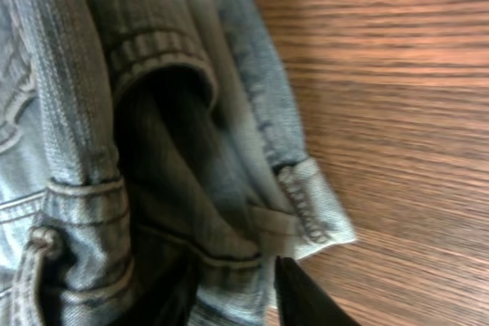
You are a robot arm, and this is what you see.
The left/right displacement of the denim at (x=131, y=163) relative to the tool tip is four centimetres left.
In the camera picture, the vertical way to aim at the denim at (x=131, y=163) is up.
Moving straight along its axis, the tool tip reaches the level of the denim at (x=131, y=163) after two centimetres.
